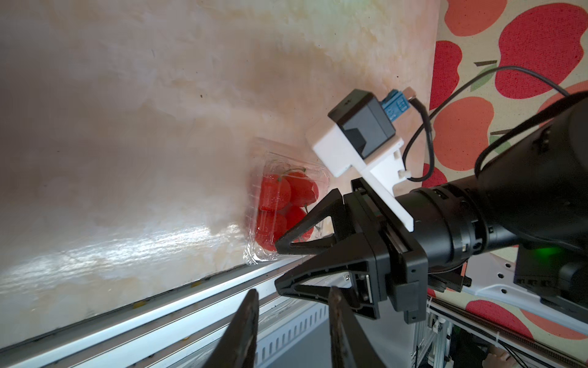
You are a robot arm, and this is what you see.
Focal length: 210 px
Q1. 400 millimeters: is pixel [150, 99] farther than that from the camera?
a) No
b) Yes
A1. a

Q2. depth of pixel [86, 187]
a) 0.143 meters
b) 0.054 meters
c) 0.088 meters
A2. a

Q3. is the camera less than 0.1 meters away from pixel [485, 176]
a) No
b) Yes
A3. a

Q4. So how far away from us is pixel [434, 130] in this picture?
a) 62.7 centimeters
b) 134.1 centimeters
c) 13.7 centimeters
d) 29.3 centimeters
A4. a

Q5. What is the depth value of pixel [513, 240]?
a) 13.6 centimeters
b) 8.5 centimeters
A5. a

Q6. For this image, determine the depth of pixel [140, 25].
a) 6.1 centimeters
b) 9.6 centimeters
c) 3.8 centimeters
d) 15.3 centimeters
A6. d

